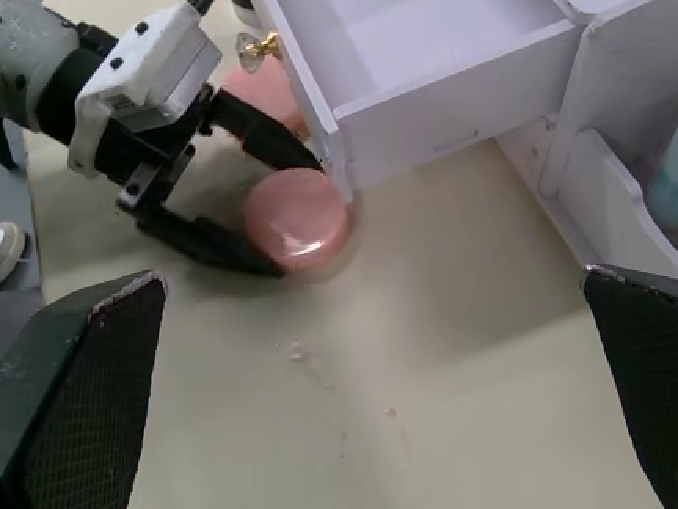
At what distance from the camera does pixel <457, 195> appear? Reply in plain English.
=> That's 32.1 centimetres.
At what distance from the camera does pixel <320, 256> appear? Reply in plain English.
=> That's 30.7 centimetres.
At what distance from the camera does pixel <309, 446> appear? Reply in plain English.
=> That's 27.4 centimetres.
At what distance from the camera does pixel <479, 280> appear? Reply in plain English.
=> That's 29.9 centimetres.
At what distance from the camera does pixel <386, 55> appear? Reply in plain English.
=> That's 27.1 centimetres.
